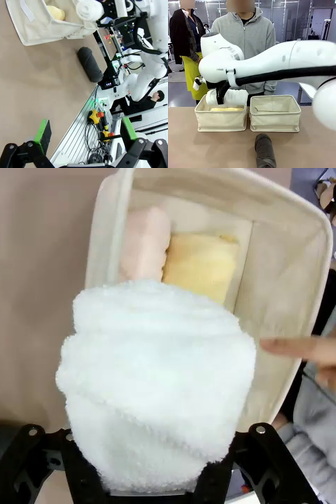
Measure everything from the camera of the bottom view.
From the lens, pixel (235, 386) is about 0.082 m away.
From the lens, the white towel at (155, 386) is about 0.077 m away.
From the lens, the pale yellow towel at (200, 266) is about 0.249 m away.
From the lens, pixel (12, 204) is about 0.216 m away.
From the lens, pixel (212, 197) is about 0.259 m away.
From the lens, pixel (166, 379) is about 0.078 m away.
